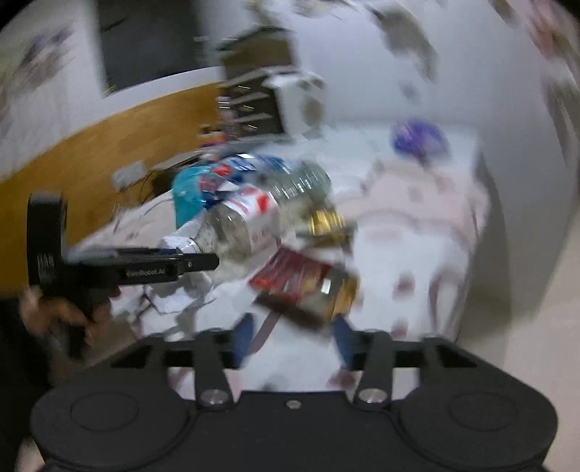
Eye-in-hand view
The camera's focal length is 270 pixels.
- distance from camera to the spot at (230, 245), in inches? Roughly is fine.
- Somewhere near 12 in.
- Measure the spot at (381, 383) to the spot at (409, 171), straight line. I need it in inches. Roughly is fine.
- About 18 in, straight-line.
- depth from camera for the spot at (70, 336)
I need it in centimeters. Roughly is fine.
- I'd estimate 17 cm.
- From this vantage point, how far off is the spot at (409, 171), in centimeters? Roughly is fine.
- Its depth is about 44 cm.
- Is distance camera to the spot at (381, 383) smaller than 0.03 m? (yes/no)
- no
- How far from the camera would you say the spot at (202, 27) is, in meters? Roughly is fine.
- 1.14 m, roughly.
